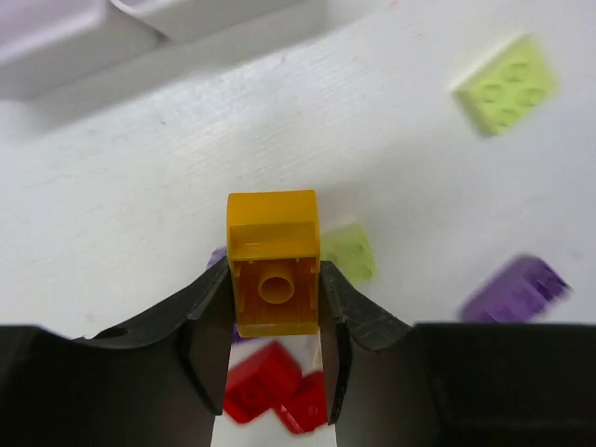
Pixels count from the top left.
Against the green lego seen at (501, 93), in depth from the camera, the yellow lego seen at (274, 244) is closer.
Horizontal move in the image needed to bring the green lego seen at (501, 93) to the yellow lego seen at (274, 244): left.
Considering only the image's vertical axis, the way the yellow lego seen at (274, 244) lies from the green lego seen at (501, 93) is down.
